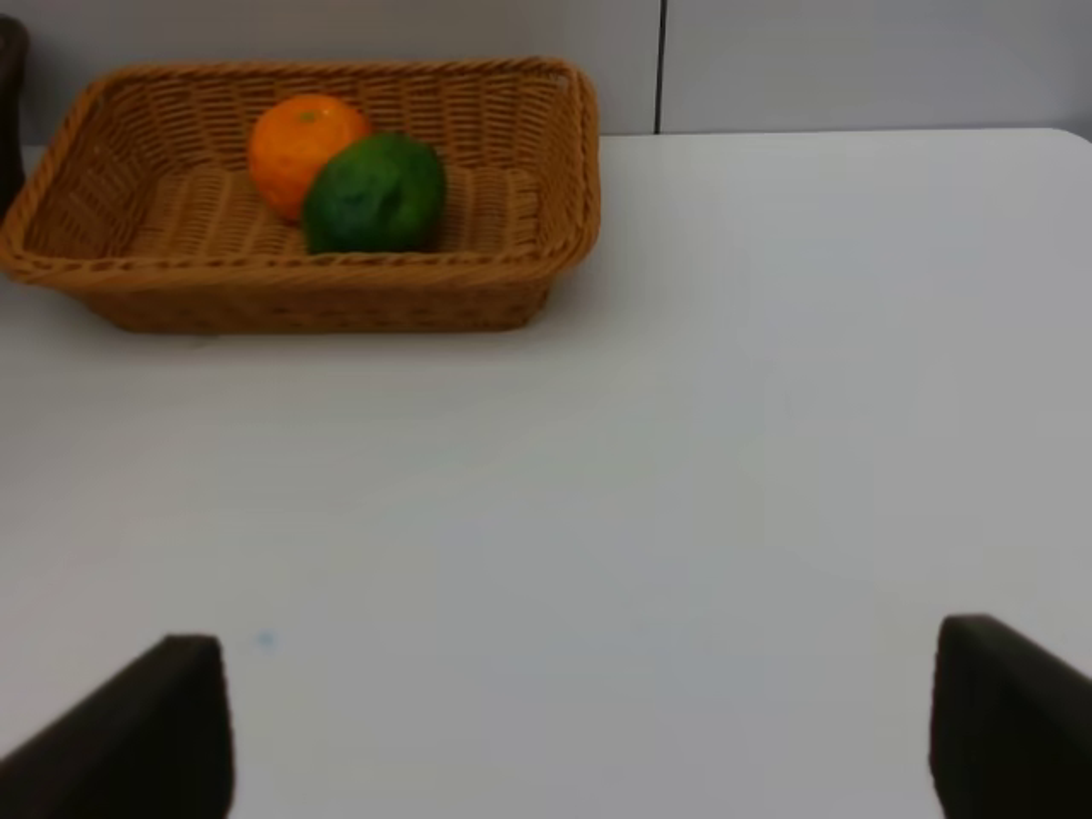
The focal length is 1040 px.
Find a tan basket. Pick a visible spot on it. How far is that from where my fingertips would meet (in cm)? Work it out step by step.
Where the fingertips would meet: at (571, 670), depth ≈ 12.0 cm
Tan basket: at (309, 306), depth ≈ 52.6 cm
Forward = object depth - fingertip depth = 52.6 - 12.0 = 40.6 cm
Right of the fingertips ≈ -12.4 cm
Down from the fingertips ≈ -8.3 cm
Total distance = sqrt(forward^2 + right^2 + down^2) = sqrt(40.6^2 + (-12.4)^2 + (-8.3)^2) = 43.3 cm
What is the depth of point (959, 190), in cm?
62.6
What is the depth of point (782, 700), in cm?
40.4
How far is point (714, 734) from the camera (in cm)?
39.5
